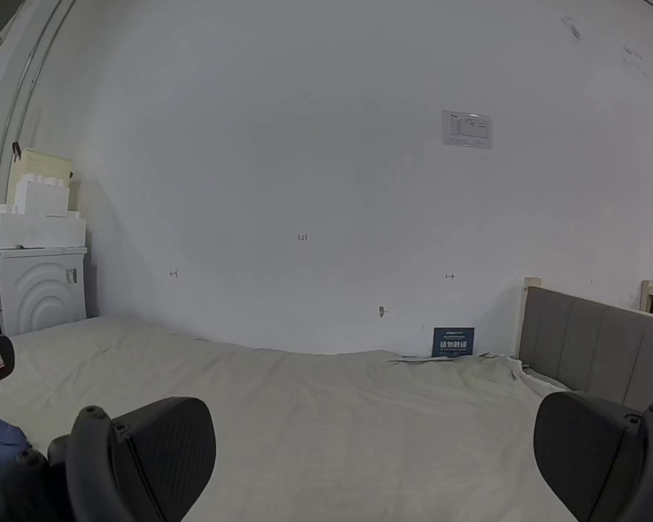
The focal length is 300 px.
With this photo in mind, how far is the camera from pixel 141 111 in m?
1.349

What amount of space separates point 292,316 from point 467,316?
730 mm

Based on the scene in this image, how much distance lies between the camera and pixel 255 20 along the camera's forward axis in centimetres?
121.9

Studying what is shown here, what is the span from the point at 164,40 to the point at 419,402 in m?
2.195

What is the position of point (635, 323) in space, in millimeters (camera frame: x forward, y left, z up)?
(394, -662, -149)

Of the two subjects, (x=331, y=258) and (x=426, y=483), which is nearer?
(x=426, y=483)

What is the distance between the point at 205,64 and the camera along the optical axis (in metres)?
1.271

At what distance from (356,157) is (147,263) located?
3.732 ft

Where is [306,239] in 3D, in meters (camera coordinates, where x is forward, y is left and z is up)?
(1.218, 0.085, 0.088)

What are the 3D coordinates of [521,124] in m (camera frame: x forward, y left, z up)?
(1.037, -0.850, 0.618)

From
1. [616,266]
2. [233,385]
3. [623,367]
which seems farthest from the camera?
[616,266]

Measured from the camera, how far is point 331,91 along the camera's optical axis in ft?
3.853

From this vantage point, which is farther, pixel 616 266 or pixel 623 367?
pixel 616 266

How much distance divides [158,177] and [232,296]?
0.714m

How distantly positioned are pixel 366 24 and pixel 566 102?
106.0 cm

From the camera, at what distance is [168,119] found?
131.6 centimetres

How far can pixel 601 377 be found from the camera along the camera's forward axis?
47.3 cm

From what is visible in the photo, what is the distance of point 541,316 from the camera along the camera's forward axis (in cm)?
83.8

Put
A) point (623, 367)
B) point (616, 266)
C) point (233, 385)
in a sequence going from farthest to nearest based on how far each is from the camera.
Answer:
point (616, 266), point (233, 385), point (623, 367)

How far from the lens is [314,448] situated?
0.550m

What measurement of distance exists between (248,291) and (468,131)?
3.821 feet

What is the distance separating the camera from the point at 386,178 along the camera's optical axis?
115.4 centimetres

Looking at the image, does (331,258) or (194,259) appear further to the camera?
(194,259)
